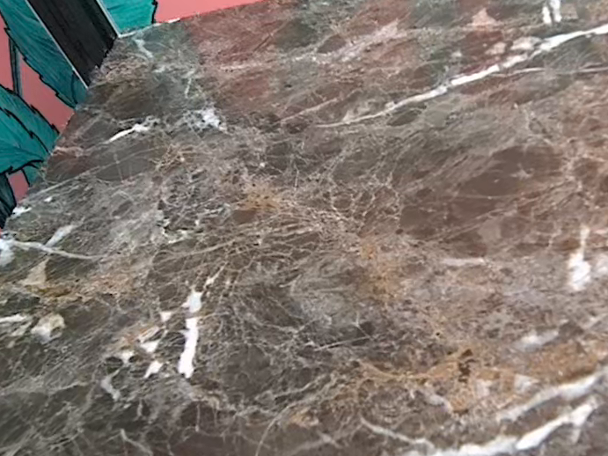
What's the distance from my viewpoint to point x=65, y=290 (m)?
0.287 meters
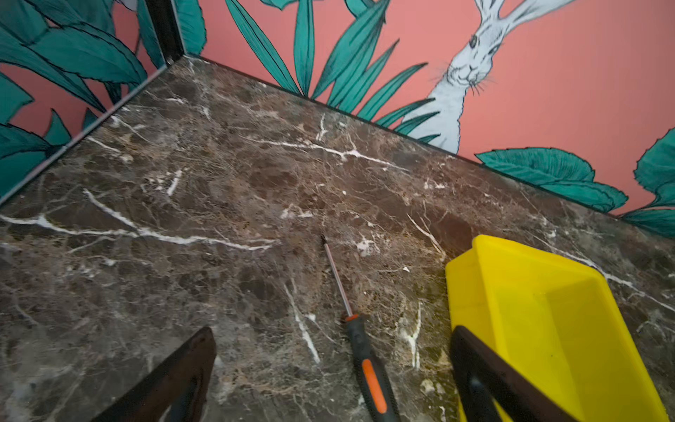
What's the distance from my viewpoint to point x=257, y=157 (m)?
0.366 meters
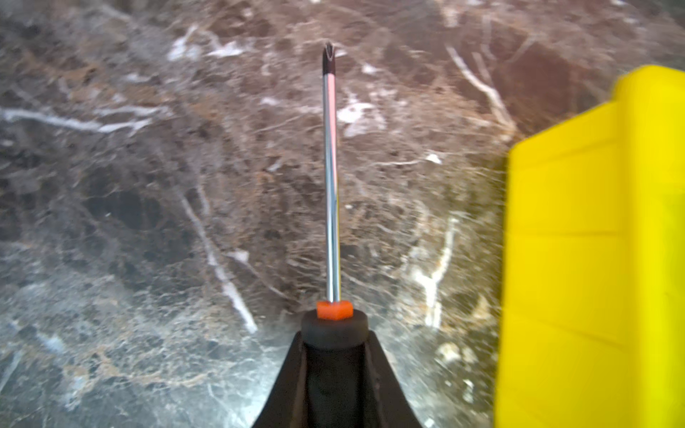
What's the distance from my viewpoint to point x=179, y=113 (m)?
0.148 meters
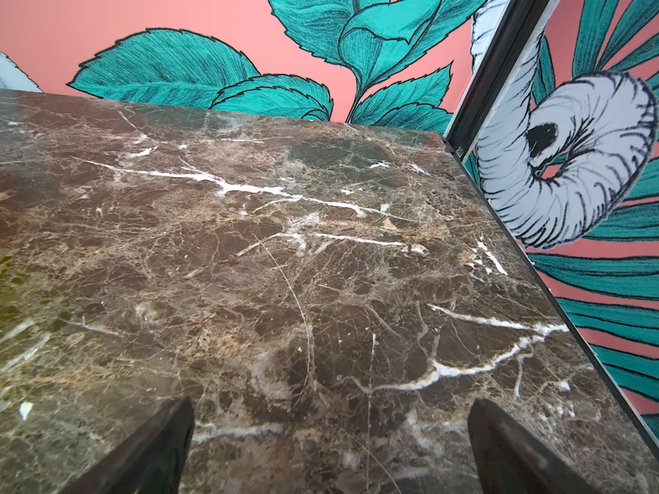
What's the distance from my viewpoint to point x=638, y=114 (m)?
0.248 meters
